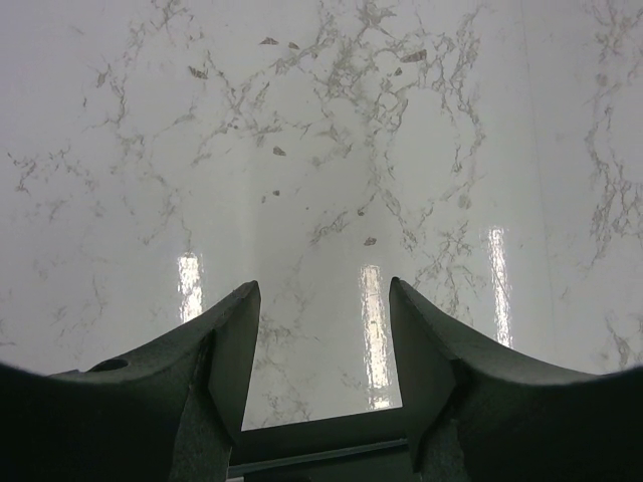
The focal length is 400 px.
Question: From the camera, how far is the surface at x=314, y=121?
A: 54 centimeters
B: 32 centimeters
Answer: B

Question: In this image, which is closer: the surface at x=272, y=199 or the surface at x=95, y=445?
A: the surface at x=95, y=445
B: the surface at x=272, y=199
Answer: A

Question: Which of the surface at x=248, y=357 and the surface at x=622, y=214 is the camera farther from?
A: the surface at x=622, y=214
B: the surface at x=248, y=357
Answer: A

